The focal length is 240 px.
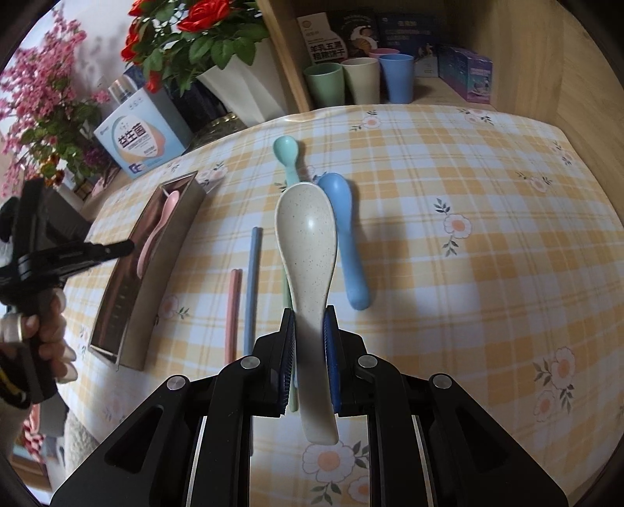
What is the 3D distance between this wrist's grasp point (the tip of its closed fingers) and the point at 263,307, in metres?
0.09

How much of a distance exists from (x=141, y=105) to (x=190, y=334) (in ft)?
1.89

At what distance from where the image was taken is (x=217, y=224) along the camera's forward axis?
0.29 metres

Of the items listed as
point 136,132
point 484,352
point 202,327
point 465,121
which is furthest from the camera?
point 136,132

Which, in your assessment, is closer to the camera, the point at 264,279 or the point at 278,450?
the point at 278,450

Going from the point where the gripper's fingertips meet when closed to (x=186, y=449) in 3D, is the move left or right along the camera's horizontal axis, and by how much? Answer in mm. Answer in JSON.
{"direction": "left", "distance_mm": 37}

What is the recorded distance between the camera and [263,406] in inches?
2.53

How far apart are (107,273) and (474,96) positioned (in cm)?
82.5

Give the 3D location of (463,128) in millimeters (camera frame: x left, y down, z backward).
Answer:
(-241, -203, -277)

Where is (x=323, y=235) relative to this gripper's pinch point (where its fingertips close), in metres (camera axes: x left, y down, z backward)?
(-0.008, -0.049, -0.003)

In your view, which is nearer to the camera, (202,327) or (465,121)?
(202,327)

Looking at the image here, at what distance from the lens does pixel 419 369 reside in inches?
5.86

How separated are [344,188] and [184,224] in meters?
0.21

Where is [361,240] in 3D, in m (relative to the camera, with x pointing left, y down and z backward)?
(-0.050, -0.017, -0.221)

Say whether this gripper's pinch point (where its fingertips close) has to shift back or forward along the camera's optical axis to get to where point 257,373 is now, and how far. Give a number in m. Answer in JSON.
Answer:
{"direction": "back", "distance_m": 0.056}

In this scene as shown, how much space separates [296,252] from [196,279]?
170mm

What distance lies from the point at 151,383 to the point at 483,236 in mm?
373

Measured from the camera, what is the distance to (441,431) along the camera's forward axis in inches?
1.81

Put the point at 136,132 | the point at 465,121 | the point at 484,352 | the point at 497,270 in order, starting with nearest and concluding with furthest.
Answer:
the point at 484,352
the point at 497,270
the point at 465,121
the point at 136,132

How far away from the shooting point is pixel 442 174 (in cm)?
23.8

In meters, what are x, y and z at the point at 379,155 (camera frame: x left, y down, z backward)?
(-0.092, -0.134, -0.281)

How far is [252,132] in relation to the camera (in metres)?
0.40

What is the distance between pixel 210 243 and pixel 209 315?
9.4 centimetres

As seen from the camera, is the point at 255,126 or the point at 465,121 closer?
the point at 465,121

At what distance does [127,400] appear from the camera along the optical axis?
189mm

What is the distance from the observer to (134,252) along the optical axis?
28.9 centimetres

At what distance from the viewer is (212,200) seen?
1.067ft
